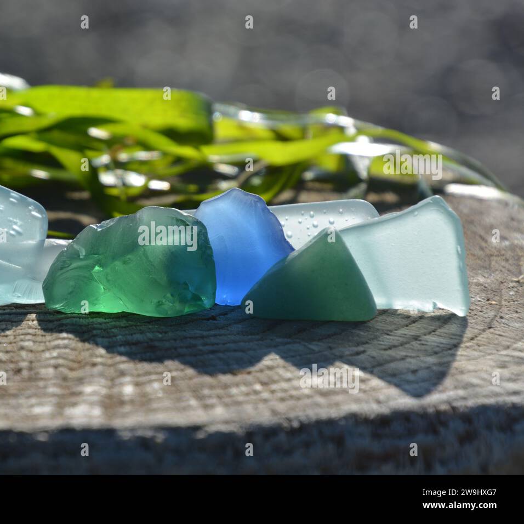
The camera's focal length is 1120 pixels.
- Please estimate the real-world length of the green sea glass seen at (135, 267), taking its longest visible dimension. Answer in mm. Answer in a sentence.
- My estimate is 28 mm.
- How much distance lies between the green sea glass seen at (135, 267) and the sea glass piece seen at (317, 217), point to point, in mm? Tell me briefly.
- 41 mm
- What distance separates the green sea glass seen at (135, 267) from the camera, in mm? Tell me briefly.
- Looks like 181 mm.
